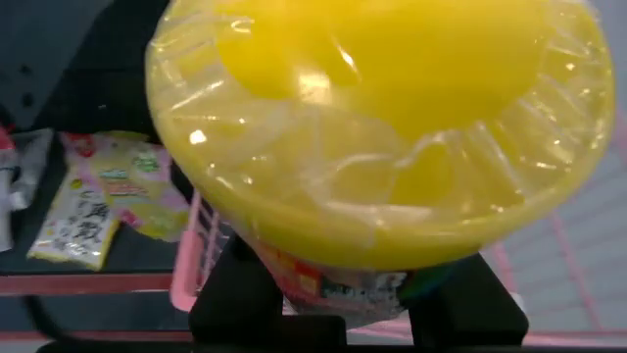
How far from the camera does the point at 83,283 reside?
21.68 inches

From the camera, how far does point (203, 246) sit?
334mm

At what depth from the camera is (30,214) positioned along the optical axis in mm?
593

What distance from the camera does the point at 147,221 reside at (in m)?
0.51

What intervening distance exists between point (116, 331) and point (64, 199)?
49.2cm

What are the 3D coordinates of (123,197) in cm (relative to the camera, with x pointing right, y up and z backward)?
(-27.8, -2.8, -47.7)

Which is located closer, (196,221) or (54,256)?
(196,221)

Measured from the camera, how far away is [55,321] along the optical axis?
0.89 m

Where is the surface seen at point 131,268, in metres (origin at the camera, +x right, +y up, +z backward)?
(-0.299, -0.149, -0.535)

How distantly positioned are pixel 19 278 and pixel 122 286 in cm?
17.3

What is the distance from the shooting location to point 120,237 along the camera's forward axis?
1.836 feet

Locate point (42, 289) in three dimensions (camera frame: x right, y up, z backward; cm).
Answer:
(-46.9, -19.4, -56.2)

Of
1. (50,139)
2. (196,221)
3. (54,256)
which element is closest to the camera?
(196,221)

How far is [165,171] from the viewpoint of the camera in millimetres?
417

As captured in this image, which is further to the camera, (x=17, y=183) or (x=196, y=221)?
(x=17, y=183)

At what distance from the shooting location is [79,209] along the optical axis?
56.4 centimetres

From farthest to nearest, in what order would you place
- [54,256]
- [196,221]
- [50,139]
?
[50,139] → [54,256] → [196,221]

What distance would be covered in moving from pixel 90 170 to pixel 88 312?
0.66 m

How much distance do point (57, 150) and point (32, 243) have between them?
0.20m

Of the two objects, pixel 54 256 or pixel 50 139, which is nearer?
pixel 54 256

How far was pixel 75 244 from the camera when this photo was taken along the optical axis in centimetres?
53.9

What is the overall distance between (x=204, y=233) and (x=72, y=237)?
14.05 inches

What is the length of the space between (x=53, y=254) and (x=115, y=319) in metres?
0.45
